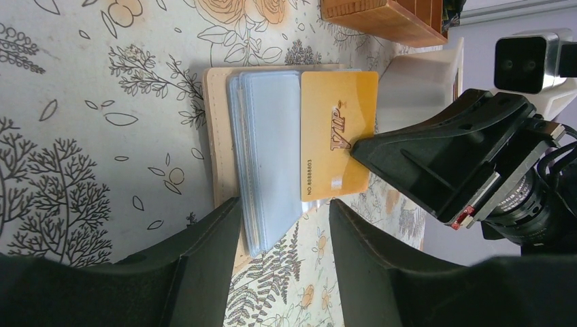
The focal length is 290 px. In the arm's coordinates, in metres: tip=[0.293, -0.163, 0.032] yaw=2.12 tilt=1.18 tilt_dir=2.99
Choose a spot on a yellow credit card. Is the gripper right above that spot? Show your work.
Yellow credit card: at (339, 92)
Spot straight below the gripper: (262, 200)
Error right in the picture ≈ 0.052 m
Error up in the picture ≈ 0.062 m
Picture right, in the arm's axes = (cos(yaw), sin(yaw)) = (cos(2.12), sin(2.12)) = (-0.522, 0.853)
Picture up, in the arm's axes = (-sin(yaw), cos(yaw)) = (-0.853, -0.522)
Move = error right × picture right + error up × picture up = 0.052 × (-0.522, 0.853) + 0.062 × (-0.853, -0.522) = (-0.080, 0.012) m
New position = tip + move = (0.293, -0.163) + (-0.080, 0.012) = (0.213, -0.151) m
Distance to move = √((-0.080)² + 0.012²) = 0.081 m
Lined up (within 0.02 m)? 0.081 ≥ 0.02, so no
